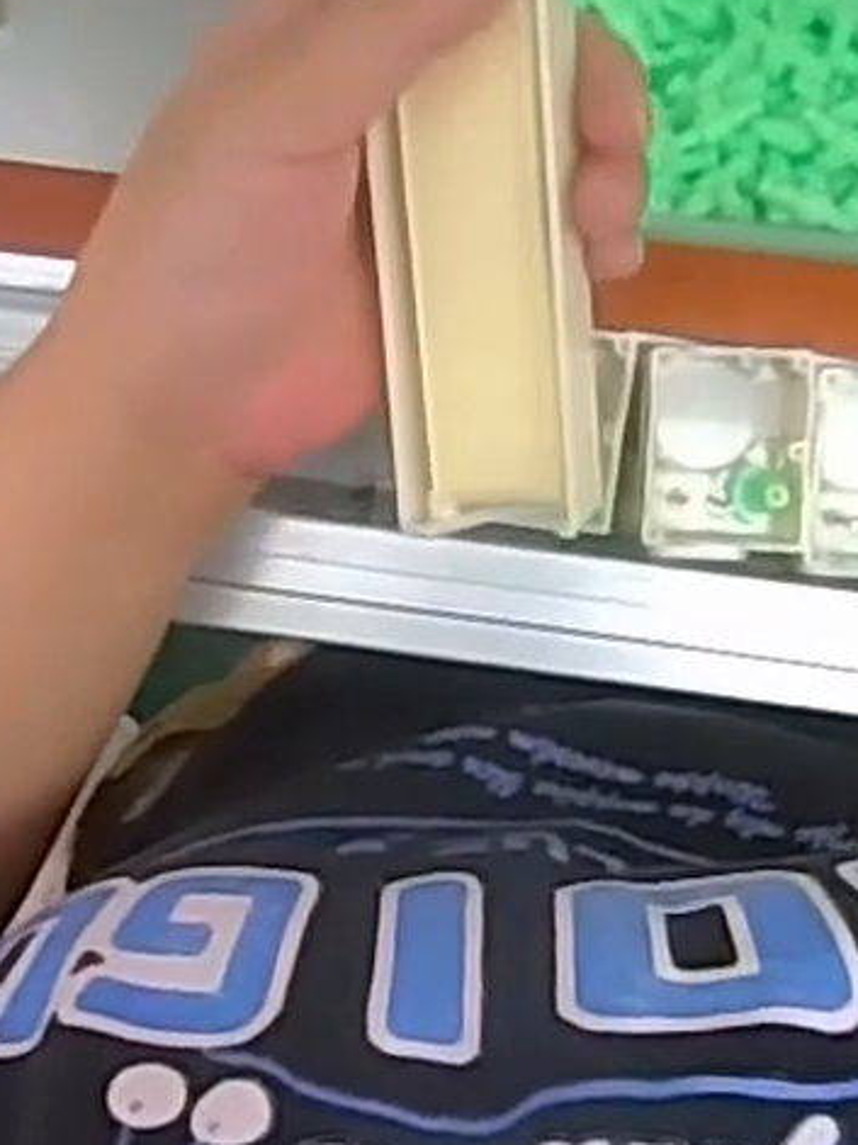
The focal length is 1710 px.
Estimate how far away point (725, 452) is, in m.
0.372
